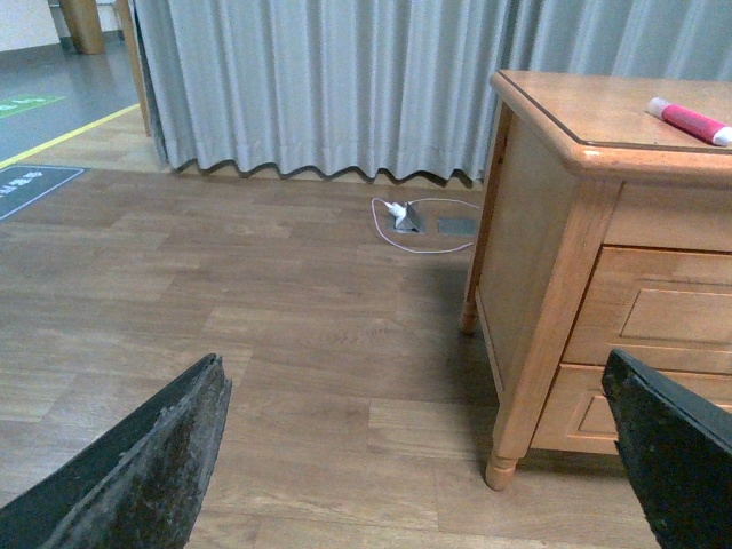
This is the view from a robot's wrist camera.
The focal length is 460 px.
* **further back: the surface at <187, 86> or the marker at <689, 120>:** The surface at <187, 86>.
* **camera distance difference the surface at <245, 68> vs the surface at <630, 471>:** 142 centimetres.
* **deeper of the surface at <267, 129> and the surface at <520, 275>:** The surface at <267, 129>.
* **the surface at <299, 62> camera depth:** 149 centimetres.
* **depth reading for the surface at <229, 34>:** 145 centimetres.
